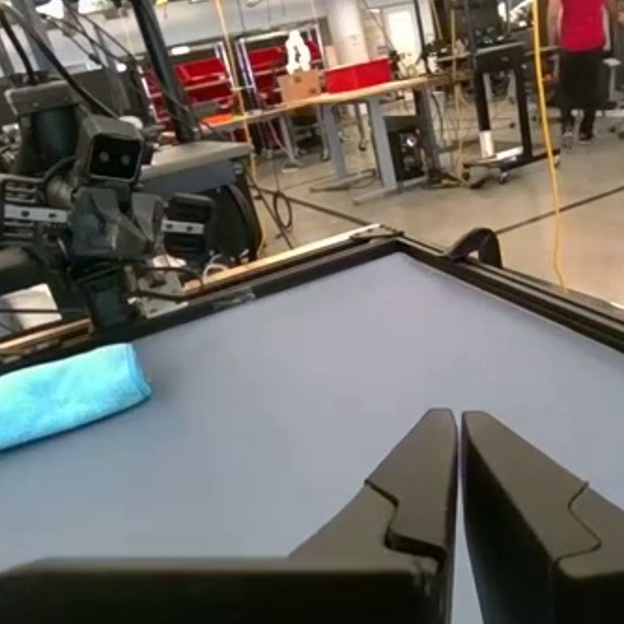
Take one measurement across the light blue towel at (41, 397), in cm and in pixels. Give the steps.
True span ≈ 5.8 cm
Opposite edges: (32, 367), (52, 433)
Span in the image = √((52 − 32)² + (433 − 367)²) = 69 px
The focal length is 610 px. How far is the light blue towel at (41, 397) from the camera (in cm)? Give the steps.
Depth = focal length × true span ÷ span in the image = 610 × 5.8 ÷ 69 = 51.3 cm
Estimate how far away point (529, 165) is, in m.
4.11
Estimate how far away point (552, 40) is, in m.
3.68
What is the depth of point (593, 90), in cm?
368.9
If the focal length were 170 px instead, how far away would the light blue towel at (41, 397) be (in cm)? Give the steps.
Depth = focal length × true span ÷ span in the image = 170 × 5.8 ÷ 69 = 14.3 cm
